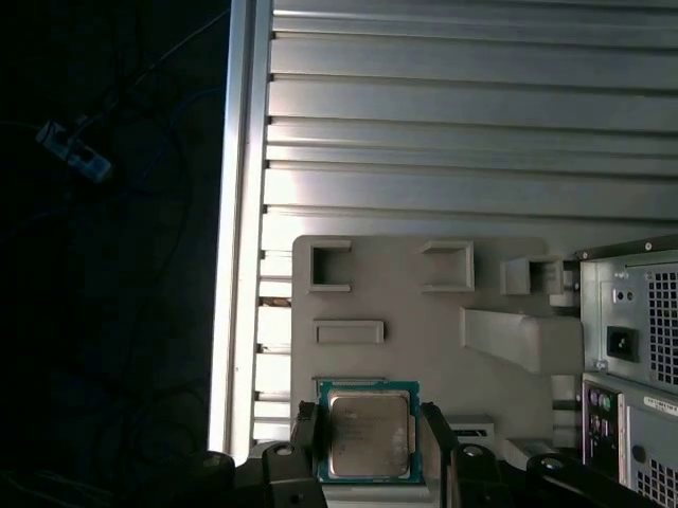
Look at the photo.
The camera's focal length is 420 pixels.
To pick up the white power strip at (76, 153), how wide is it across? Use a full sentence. The breadth of the white power strip at (76, 153) is about 2.8 inches.
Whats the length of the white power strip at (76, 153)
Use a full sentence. Measured end to end, the white power strip at (76, 153) is approximately 9.2 inches.
